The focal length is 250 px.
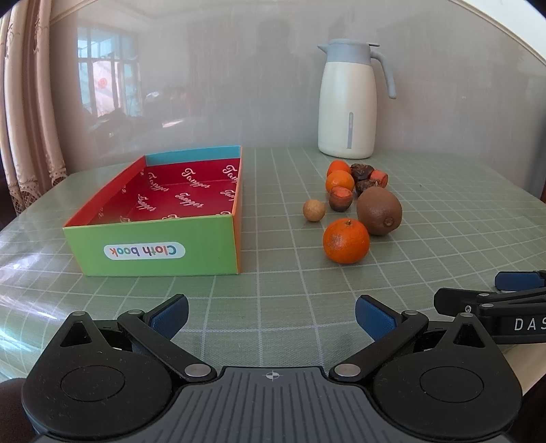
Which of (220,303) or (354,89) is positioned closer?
(220,303)

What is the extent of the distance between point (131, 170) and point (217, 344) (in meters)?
0.29

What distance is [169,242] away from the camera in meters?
0.19

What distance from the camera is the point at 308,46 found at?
0.48 metres

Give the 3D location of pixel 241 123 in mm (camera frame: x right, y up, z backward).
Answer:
(-76, 274, -577)

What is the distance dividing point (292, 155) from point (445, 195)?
1.061 feet

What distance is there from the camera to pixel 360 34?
456 mm

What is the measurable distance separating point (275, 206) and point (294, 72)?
0.40m

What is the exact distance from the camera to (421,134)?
58.9cm

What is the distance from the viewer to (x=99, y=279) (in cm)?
20.2

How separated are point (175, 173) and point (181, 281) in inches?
9.73

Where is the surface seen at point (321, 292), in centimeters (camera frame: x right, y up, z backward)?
(3.9, -4.5, -19.5)

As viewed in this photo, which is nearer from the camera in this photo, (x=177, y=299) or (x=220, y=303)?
(x=177, y=299)

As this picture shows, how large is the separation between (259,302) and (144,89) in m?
0.62

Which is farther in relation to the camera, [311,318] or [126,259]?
[126,259]

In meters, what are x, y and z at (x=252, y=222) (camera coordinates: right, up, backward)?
(-0.024, 0.015, -0.295)

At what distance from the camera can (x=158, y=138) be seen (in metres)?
0.58

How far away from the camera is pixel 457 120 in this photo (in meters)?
0.56

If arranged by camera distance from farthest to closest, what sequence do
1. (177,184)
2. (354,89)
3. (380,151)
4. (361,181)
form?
(380,151) → (354,89) → (177,184) → (361,181)

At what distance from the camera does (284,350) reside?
15.1 centimetres

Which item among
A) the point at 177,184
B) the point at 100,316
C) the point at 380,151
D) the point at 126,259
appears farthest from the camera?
the point at 380,151

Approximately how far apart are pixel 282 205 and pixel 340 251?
0.14 metres

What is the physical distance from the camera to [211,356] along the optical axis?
14.6 cm
